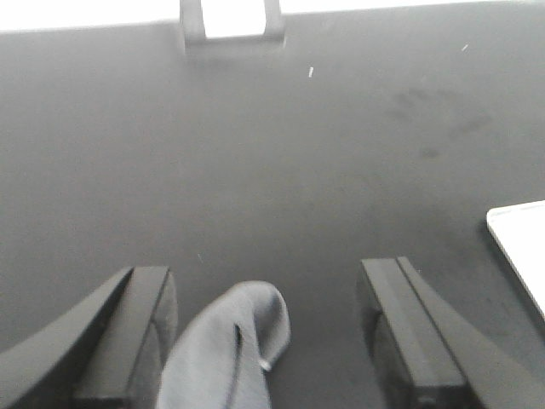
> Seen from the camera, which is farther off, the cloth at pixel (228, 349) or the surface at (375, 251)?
The surface at (375, 251) is the more distant one.
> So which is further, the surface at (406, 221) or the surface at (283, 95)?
It's the surface at (283, 95).
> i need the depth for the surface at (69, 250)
Roughly 16.7 inches from the viewpoint.
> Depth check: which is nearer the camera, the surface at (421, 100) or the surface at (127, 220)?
Should be the surface at (127, 220).
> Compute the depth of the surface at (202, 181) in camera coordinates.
19.3 inches, roughly.
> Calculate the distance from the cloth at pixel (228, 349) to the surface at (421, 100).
About 18.1 inches, straight-line.
